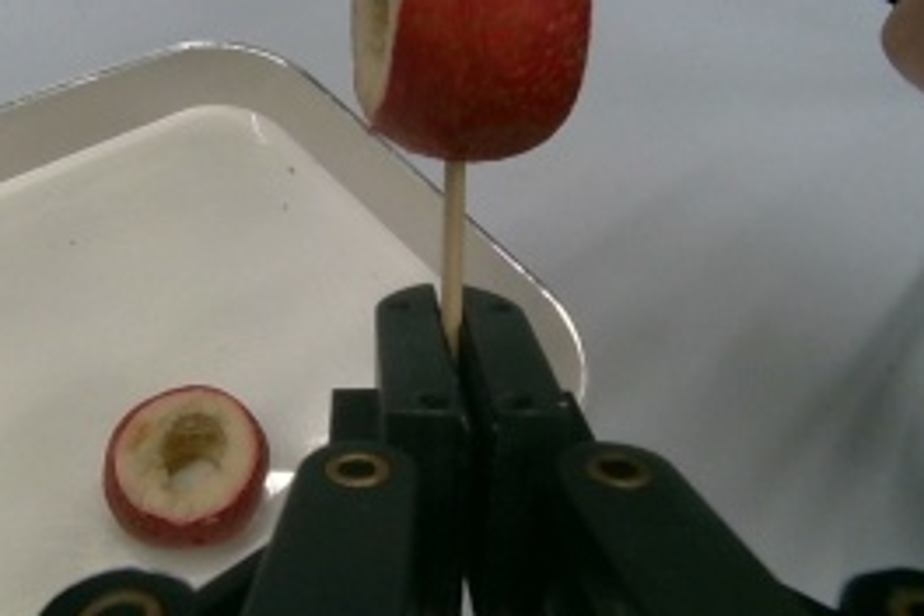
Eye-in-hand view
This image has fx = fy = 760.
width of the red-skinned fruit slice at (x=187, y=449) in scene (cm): 3.0
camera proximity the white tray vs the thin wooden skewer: thin wooden skewer
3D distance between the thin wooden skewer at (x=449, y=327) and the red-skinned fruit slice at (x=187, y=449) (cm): 7.8
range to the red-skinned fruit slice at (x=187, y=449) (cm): 15.3
